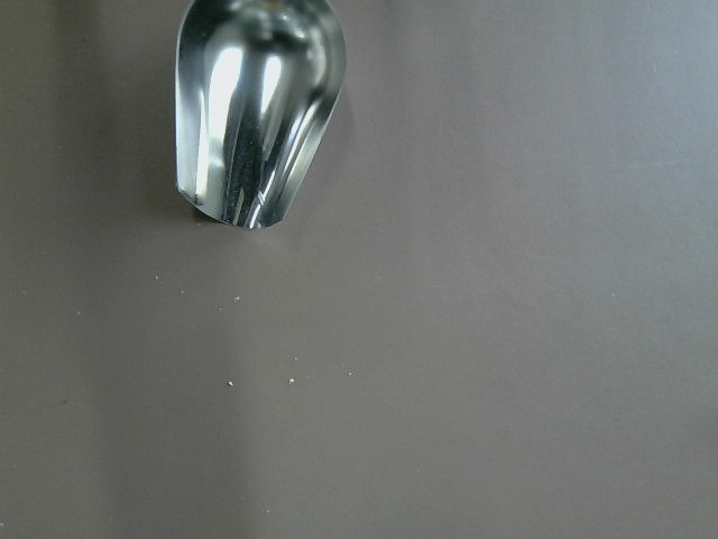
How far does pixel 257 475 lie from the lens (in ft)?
1.112

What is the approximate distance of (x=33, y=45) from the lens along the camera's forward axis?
12.89 inches

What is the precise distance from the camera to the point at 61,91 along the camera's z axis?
32.9 centimetres

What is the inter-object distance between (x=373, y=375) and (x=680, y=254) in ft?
0.733

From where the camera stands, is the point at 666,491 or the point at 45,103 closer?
the point at 45,103

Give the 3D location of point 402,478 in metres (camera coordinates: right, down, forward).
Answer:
(0.028, 0.140, 0.344)

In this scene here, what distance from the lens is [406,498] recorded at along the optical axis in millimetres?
344

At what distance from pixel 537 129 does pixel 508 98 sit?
0.093ft

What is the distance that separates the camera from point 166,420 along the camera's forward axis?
1.101ft

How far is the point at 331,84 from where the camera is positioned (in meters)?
0.304

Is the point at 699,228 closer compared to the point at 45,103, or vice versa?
the point at 45,103

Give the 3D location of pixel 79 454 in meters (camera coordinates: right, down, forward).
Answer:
(-0.181, 0.120, 0.333)

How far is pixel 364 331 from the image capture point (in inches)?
13.43

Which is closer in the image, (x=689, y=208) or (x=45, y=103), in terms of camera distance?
(x=45, y=103)

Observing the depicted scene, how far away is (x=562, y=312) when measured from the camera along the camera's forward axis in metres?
0.348

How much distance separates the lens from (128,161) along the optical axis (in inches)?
13.07

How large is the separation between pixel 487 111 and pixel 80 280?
0.937 ft

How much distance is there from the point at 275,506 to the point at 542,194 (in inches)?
10.67

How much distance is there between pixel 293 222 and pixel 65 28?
0.189 meters

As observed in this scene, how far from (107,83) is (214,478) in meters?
0.264

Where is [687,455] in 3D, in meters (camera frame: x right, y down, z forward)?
(0.224, 0.128, 0.353)
